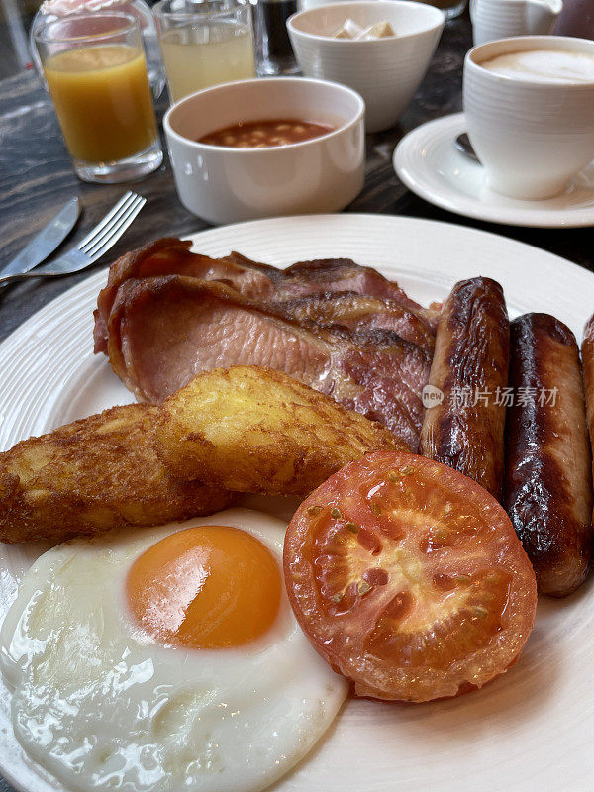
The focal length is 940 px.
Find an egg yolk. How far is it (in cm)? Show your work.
Position in the image: (205, 587)
Edges: (126, 591), (280, 583)
Apparent size = √((280 - 126)² + (591 - 583)²) = 154 px
Actual size ≈ 4.3 cm
Distance = focal length · actual size / apparent size = 940 · 4.3 / 154 = 26.2 cm
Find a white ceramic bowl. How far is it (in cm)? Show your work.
Position in the image: (270, 166)
Edges: (171, 158), (363, 143)
Apparent size = √((363 - 171)² + (158 - 143)²) = 193 px
Actual size ≈ 8.3 cm
Distance = focal length · actual size / apparent size = 940 · 8.3 / 193 = 40.4 cm
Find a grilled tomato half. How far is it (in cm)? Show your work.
Position in the image: (409, 578)
Edges: (314, 491), (504, 669)
Apparent size = √((504 - 314)² + (669 - 491)²) = 260 px
Actual size ≈ 6.9 cm
Distance = focal length · actual size / apparent size = 940 · 6.9 / 260 = 24.9 cm
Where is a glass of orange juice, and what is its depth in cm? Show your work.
Position in the image: (101, 94)
Edges: (77, 15), (127, 179)
Apparent size = √((127 - 77)² + (179 - 15)²) = 171 px
Actual size ≈ 8.1 cm
Distance = focal length · actual size / apparent size = 940 · 8.1 / 171 = 44.5 cm
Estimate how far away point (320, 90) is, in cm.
43.8
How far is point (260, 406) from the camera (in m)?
0.282
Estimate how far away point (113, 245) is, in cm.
40.7
